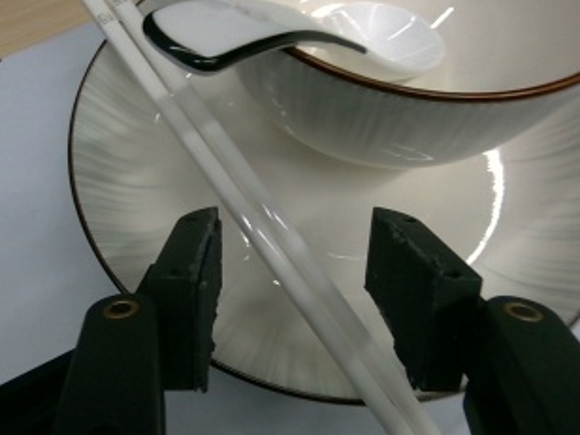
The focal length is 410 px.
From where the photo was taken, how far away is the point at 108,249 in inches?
4.55

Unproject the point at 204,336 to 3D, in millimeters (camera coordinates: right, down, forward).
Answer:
(-16, 21, 73)

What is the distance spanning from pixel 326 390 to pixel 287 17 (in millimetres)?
89

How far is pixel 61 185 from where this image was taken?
156 millimetres

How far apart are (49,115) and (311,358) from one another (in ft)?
0.48

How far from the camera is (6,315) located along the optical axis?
136 mm

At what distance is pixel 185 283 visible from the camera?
67mm

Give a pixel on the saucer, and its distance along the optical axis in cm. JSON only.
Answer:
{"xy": [145, 168], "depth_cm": 14.7}

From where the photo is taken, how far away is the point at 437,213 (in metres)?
0.15

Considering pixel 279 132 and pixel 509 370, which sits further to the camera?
pixel 279 132

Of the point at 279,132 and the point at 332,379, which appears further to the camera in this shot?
the point at 279,132

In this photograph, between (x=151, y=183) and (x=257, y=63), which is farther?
(x=151, y=183)

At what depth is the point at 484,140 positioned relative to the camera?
0.344 feet

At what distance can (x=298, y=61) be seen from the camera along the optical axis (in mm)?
89

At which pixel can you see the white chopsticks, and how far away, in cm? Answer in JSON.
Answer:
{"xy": [238, 189], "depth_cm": 10.4}

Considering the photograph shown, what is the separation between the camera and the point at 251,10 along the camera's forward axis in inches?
3.10

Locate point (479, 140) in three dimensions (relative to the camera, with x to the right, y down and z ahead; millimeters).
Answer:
(46, -19, 104)

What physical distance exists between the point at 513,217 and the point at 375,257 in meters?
0.08
